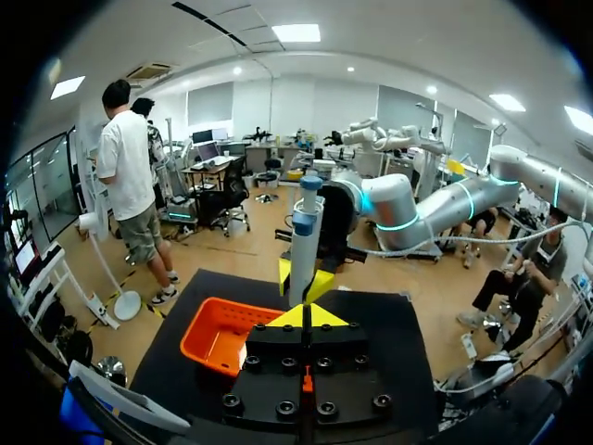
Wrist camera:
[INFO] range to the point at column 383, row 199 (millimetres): 367
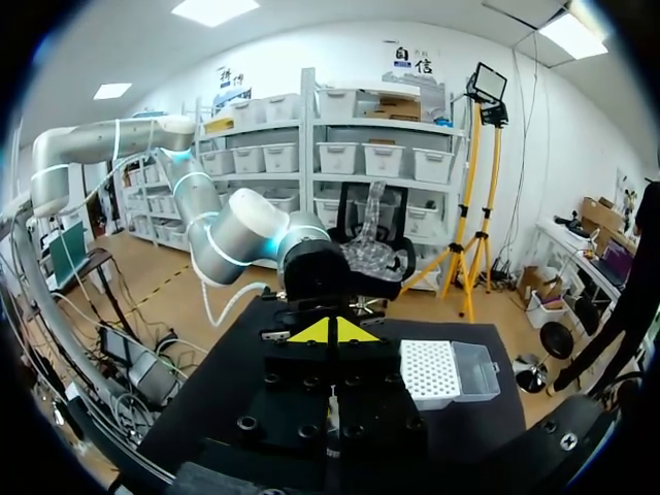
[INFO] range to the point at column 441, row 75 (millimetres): 1380
